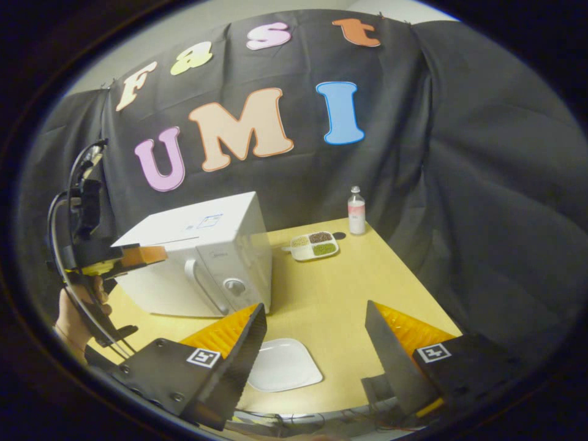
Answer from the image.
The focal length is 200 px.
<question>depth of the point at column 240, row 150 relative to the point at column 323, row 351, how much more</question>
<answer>0.399 m</answer>
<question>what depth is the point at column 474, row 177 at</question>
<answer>0.456 m</answer>
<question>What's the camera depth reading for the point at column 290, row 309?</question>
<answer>0.411 m</answer>
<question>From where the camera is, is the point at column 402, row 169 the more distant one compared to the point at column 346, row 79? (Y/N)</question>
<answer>Y</answer>
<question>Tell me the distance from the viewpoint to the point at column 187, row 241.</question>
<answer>0.322 m</answer>
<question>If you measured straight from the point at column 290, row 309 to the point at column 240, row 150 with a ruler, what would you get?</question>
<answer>0.631 m</answer>
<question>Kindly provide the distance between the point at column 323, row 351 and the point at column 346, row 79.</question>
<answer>0.963 m</answer>
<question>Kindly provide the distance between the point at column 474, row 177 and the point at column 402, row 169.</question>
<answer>0.326 m</answer>
